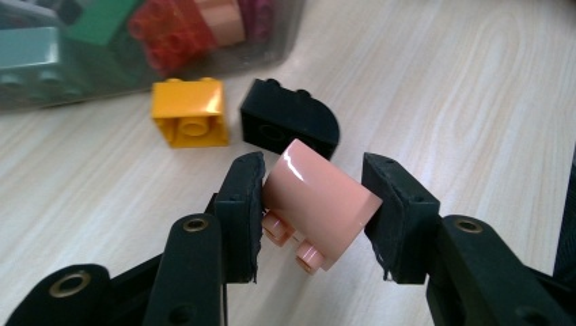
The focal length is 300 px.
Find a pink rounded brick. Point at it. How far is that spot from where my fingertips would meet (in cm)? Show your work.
Where the fingertips would meet: pixel (312, 182), depth ≈ 11.4 cm
Pink rounded brick: pixel (318, 200), depth ≈ 9.0 cm
Ahead = object depth - fingertip depth = 9.0 - 11.4 = -2.4 cm
Right of the fingertips ≈ 0.0 cm
Down from the fingertips ≈ 0.4 cm
Distance = sqrt(ahead^2 + right^2 + down^2) = sqrt((-2.4)^2 + 0.0^2 + 0.4^2) = 2.4 cm
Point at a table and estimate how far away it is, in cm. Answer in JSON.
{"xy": [474, 88], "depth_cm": 18.9}
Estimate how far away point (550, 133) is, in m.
0.180
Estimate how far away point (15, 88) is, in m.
0.140
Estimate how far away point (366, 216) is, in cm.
8.7
